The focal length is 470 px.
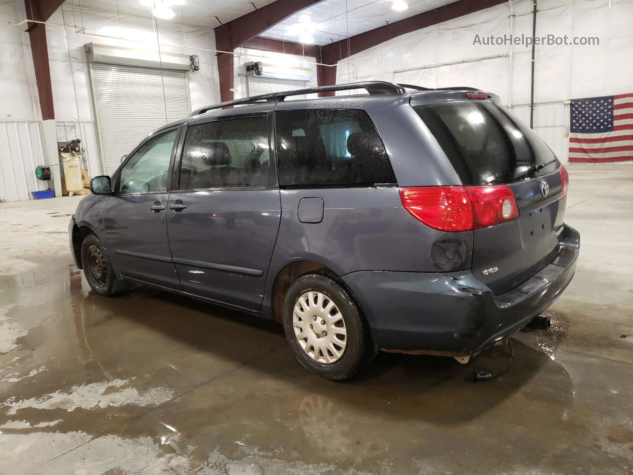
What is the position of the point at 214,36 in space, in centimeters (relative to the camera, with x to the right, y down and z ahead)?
(-391, -769, 1800)

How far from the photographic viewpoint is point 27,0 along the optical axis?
13.3 meters

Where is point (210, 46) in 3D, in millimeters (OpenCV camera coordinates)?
(-4042, -7264, 17922)

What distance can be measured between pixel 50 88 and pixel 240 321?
44.2 feet

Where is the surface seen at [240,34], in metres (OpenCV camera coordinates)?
(-2.73, -7.28, 16.91)

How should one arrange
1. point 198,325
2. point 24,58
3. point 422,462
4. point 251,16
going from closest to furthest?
point 422,462 < point 198,325 < point 24,58 < point 251,16

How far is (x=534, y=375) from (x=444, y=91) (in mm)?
1536

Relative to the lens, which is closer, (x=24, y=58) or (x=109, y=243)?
(x=109, y=243)

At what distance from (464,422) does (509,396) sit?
0.33m

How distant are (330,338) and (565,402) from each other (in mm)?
1145

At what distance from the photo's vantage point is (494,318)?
2.05 meters

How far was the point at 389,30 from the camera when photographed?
18.9 m

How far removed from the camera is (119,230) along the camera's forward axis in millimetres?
3646

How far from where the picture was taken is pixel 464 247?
6.56ft

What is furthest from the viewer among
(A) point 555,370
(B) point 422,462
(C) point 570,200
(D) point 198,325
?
(C) point 570,200

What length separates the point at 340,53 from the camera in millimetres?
21062

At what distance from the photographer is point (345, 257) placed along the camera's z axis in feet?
7.38

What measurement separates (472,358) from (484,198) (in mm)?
1073

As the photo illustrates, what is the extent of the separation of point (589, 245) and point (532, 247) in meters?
3.35

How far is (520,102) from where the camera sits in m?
16.3

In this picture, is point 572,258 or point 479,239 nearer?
point 479,239

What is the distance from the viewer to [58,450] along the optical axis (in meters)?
2.03

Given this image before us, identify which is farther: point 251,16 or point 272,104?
point 251,16
